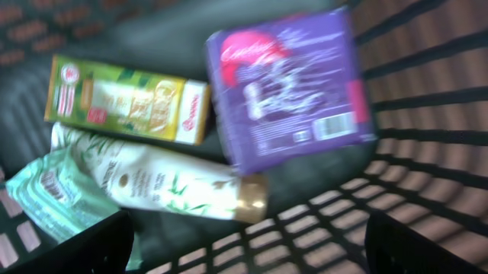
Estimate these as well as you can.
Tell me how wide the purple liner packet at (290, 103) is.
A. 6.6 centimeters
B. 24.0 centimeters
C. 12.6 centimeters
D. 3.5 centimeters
C
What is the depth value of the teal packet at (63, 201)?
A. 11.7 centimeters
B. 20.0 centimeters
B
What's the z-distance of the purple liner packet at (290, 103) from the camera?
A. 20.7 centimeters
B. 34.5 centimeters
A
